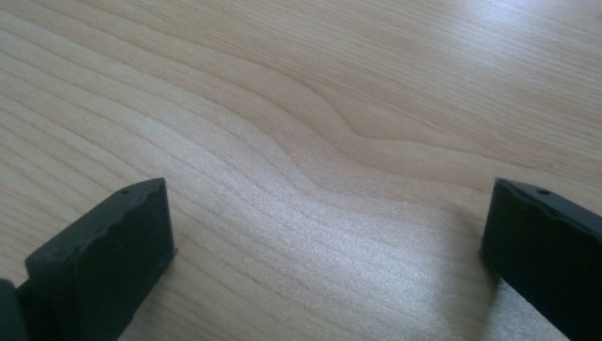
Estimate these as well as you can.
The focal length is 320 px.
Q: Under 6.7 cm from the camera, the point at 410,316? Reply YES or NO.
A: NO
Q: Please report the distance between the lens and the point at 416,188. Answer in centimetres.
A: From the viewpoint of this photo, the point at 416,188 is 10.7 cm away.
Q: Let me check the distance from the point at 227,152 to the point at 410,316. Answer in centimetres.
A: The real-world distance between the point at 227,152 and the point at 410,316 is approximately 7.7 cm.
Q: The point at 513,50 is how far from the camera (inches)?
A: Relative to the camera, the point at 513,50 sits at a depth of 5.3 in.
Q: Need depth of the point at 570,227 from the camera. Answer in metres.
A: The camera sees the point at 570,227 at a depth of 0.063 m.
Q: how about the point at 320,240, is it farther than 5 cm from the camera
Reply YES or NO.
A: YES
